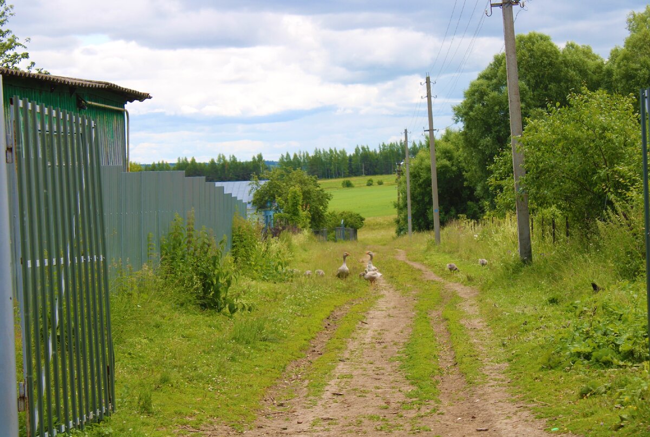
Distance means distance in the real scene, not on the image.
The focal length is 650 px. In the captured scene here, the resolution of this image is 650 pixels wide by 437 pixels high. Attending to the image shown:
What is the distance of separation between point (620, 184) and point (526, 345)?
20.8ft

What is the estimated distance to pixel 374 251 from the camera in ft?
114

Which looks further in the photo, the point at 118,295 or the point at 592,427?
the point at 118,295

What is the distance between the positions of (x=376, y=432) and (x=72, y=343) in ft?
9.97

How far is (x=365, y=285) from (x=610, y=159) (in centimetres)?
735

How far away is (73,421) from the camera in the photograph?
19.5 ft

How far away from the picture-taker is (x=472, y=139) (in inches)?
1453

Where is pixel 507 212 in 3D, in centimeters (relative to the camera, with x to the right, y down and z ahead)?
(594, -19, 2109)

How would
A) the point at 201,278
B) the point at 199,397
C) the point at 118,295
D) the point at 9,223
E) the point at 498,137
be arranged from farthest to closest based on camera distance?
the point at 498,137
the point at 201,278
the point at 118,295
the point at 199,397
the point at 9,223

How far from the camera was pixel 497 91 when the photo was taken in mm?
35875

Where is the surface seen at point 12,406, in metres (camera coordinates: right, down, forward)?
(-2.49, 1.49, 5.16)

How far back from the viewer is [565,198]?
1498 centimetres

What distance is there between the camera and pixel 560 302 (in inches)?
464

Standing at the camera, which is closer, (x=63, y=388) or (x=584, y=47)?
(x=63, y=388)

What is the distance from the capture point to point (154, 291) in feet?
36.6

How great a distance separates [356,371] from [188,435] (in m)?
3.24

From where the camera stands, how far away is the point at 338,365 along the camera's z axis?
9.43 m

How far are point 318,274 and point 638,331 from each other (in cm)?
1173

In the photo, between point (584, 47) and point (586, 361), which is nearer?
point (586, 361)

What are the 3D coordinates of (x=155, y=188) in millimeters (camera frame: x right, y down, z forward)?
(-3264, -580, 12484)

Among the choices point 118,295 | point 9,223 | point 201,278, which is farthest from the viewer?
point 201,278

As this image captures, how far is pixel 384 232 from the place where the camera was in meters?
70.6

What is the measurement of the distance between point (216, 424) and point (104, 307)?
1717mm
